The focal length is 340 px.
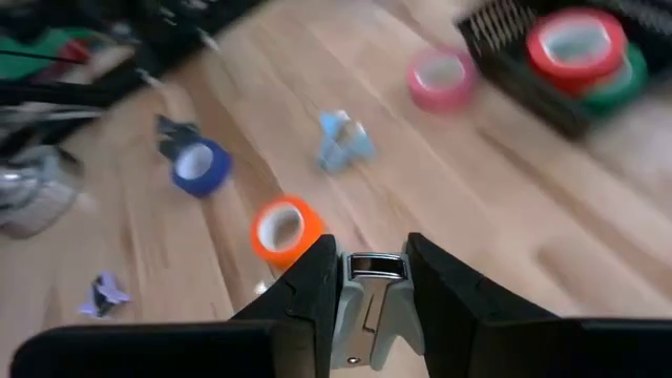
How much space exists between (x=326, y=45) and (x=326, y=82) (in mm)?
68

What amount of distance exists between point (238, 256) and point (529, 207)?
0.847 ft

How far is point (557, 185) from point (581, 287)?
78mm

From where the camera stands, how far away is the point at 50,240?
42.7 centimetres

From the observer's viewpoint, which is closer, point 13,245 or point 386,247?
point 386,247

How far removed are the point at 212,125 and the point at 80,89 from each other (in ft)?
0.802

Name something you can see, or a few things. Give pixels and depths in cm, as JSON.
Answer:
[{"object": "small silvery staple remover", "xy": [370, 305], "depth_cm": 9.3}]

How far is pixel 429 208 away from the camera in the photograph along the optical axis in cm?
28.7

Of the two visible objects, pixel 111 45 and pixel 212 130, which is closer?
pixel 212 130

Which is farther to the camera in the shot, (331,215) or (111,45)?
(111,45)

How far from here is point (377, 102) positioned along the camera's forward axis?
363mm

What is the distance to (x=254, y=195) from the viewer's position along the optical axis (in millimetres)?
355

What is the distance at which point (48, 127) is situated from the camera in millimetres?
524

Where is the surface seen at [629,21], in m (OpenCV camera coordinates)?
(0.239, -0.138, 0.277)

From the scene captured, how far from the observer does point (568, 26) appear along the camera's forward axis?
0.879 ft

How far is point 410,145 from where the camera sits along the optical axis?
32.3 cm

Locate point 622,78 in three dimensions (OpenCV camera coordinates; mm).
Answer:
(210, -83, 250)

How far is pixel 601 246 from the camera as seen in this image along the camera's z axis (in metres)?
0.234
